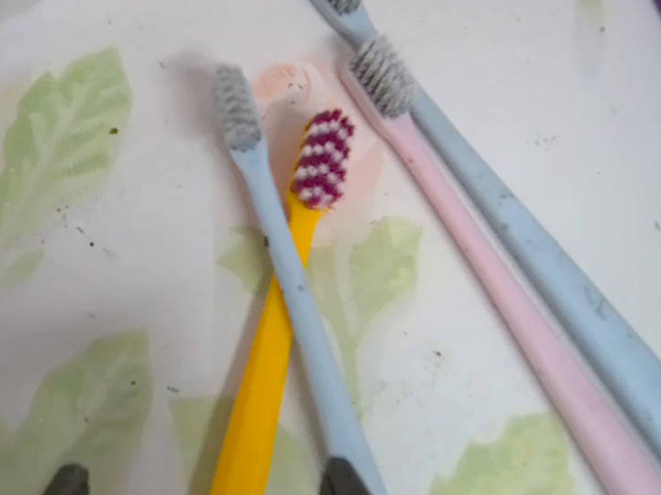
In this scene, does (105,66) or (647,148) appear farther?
(647,148)

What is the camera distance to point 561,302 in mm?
174

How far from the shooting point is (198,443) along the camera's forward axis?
0.146 m

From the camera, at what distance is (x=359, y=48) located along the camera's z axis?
17.2cm

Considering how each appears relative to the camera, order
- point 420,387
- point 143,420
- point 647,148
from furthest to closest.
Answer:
point 647,148 > point 420,387 > point 143,420

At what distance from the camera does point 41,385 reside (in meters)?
0.137

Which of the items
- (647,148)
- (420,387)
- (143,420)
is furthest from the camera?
(647,148)

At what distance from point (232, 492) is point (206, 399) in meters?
0.019

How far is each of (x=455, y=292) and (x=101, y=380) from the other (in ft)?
0.302

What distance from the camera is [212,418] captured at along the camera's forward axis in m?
0.147

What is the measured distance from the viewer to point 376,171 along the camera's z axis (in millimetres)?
170

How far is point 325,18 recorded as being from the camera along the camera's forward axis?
0.174m

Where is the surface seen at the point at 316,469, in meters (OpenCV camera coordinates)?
(-0.005, 0.048, 0.153)

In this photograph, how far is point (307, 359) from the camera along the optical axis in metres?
0.153

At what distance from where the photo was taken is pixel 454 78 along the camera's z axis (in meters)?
0.182

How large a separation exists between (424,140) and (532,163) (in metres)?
0.032

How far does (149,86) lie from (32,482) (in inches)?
3.72

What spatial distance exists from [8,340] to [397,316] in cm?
9.6

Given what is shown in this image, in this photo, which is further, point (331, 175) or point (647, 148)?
point (647, 148)

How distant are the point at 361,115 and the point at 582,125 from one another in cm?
6.6

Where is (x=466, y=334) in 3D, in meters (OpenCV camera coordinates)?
(0.032, 0.019, 0.169)

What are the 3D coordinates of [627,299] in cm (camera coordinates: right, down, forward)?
(7.6, 1.1, 18.5)

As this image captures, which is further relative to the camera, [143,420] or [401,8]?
[401,8]
